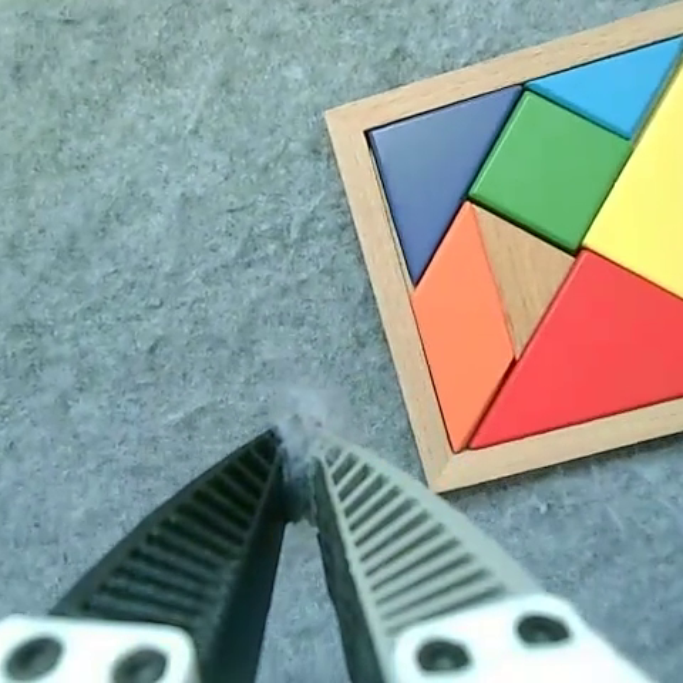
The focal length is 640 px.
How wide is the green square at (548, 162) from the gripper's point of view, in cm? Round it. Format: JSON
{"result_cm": 3}
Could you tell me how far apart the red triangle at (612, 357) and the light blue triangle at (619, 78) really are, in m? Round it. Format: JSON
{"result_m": 0.08}
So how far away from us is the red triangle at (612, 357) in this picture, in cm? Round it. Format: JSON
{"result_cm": 18}
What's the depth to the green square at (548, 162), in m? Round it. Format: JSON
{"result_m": 0.19}
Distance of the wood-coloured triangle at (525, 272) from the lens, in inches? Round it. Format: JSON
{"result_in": 7}
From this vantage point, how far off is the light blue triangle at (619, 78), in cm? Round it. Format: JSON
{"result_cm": 18}
